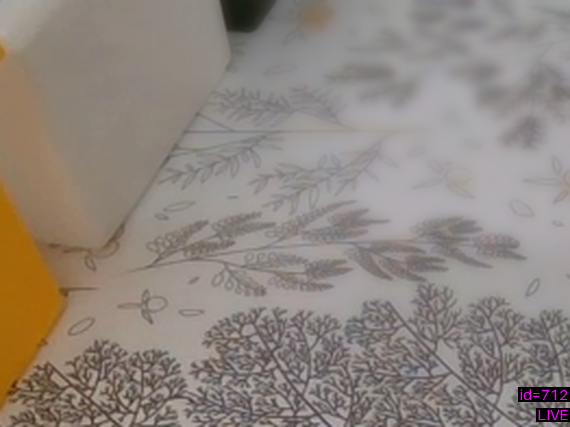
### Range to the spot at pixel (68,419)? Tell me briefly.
The camera is 8.5 inches from the spot at pixel (68,419).

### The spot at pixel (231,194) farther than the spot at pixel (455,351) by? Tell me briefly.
Roughly 2.3 inches farther from the camera.

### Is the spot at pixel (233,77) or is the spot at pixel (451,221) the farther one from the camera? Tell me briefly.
The spot at pixel (233,77) is further away.

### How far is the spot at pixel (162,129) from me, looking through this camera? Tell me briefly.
11.1 inches, roughly.

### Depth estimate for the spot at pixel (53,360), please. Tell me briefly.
9.1 inches from the camera.

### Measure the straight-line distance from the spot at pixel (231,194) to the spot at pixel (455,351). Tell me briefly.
About 3.6 inches apart.

